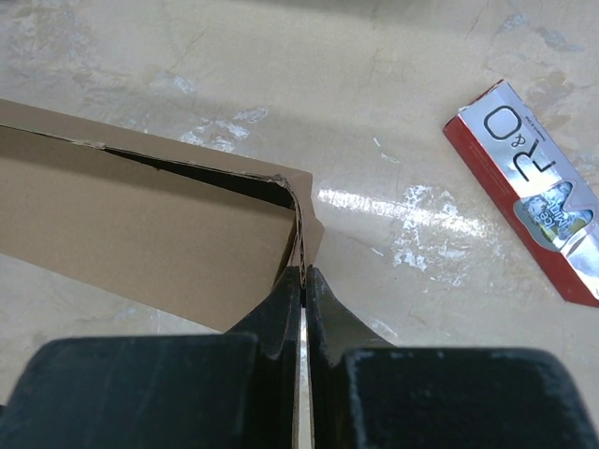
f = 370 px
Q: Find the real distance, not the image one, between the spot at [555, 145] and the spot at [253, 55]. (Unit: inches) Round it.
A: A straight line from the spot at [555, 145] to the spot at [253, 55] would be 11 inches long.
Q: Give me the direct distance from the spot at [459, 186] to the spot at [470, 353]. (Unit: inches) Round it.
A: The straight-line distance between the spot at [459, 186] and the spot at [470, 353] is 13 inches.
Q: Estimate depth: the spot at [515, 121]. (Unit: inches) Round it.
A: The distance between the lens and the spot at [515, 121] is 11 inches.
Q: In this image, which is closer: the spot at [459, 186] or the spot at [470, 353]?
A: Of the spot at [459, 186] and the spot at [470, 353], nearest the camera position is the spot at [470, 353].
Q: which one is more distant the spot at [555, 145] or the spot at [494, 286]
A: Comparing the spot at [494, 286] and the spot at [555, 145], the more distant object is the spot at [494, 286].
Q: Range to the spot at [253, 55] (inches)? Round it.
A: The camera sees the spot at [253, 55] at a depth of 14 inches.
